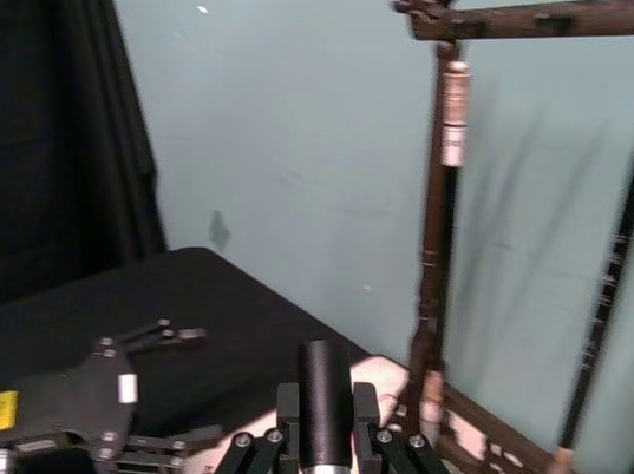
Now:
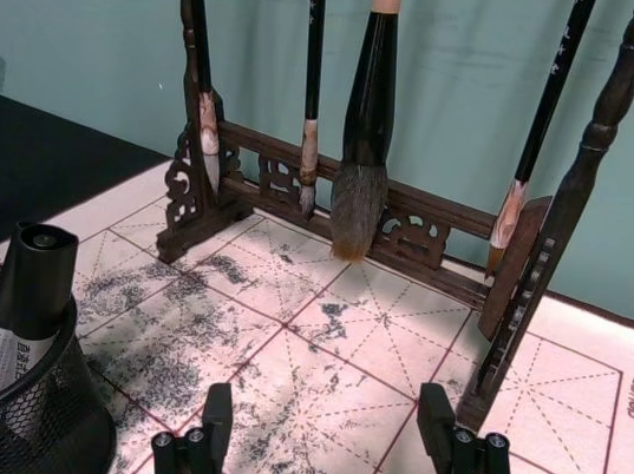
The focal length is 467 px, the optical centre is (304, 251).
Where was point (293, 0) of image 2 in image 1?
[525, 253]
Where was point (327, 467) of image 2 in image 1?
out of view
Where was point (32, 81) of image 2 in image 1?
[248, 252]
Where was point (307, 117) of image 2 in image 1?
[561, 443]
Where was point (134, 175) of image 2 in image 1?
hidden
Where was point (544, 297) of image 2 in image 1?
out of view
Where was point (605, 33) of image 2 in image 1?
out of view
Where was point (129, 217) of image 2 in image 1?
hidden
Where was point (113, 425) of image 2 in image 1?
out of view
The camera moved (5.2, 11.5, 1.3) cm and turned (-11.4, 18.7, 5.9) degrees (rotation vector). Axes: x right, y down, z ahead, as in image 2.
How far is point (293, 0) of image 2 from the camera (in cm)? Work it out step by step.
Match in image 1: (525, 253)
Lens distortion: small
Without the rotation = (525, 253) rotated by (11.4, -18.7, -5.9) degrees = (355, 149)
Disparity in y = 149 - 0 = 149 px
Pixels from centre = 149 - 251 = -102 px
Depth = (focal length × move down - pixels from centre × move ahead) / disparity = (467 × 11.5 - (-102) × 1.3) / 149 = (5370.5 - (-132.6)) / 149 = 5503.1 / 149 = 36.9 cm
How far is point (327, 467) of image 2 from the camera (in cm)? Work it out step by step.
Match in image 1: out of view, so can't triangulate
Estimated depth ≈ 24.3 cm
